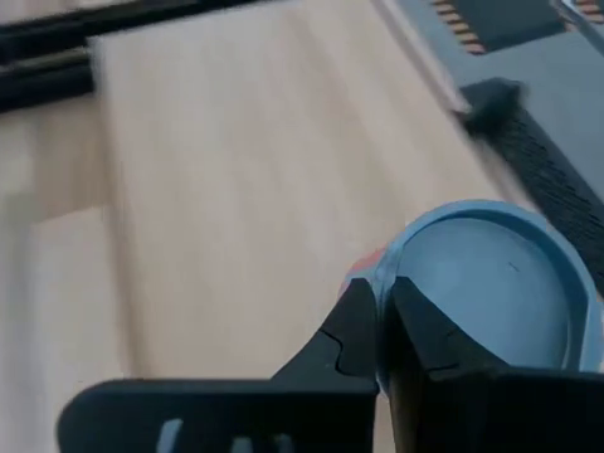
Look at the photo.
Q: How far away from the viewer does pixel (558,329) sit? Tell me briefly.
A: 11.4 centimetres, roughly.
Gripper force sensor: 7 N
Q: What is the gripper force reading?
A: The gripper force reading is 7 N.
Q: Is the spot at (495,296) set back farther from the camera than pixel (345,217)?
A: Nope
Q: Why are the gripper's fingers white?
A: They're black, not white.
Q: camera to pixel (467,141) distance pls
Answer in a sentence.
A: Its depth is about 22.0 centimetres.
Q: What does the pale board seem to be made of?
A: It seems to be made of wood.
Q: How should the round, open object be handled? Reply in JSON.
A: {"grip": "gently by the rim", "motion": "slow", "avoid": "squeezing too hard"}
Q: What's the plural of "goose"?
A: Geese
